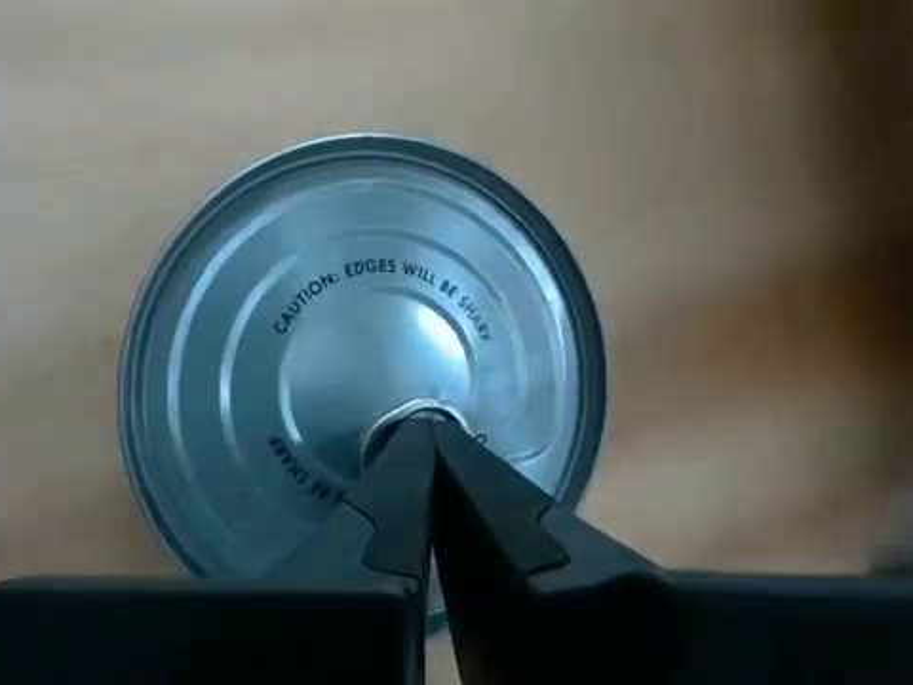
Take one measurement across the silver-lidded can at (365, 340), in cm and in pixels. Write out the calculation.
Actual size ≈ 9.0 cm
Opposite edges: (120, 395), (586, 291)
Size in the image = √((586 - 120)² + (395 - 291)²) = 477 px
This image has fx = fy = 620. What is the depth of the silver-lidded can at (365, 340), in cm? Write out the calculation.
Depth = focal length · actual size / size in the image = 620 · 9.0 / 477 = 11.7 cm
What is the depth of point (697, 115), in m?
0.137
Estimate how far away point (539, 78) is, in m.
0.128
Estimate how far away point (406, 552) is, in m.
0.063
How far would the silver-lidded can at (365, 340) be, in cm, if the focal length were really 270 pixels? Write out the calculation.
Depth = focal length · actual size / size in the image = 270 · 9.0 / 477 = 5.1 cm
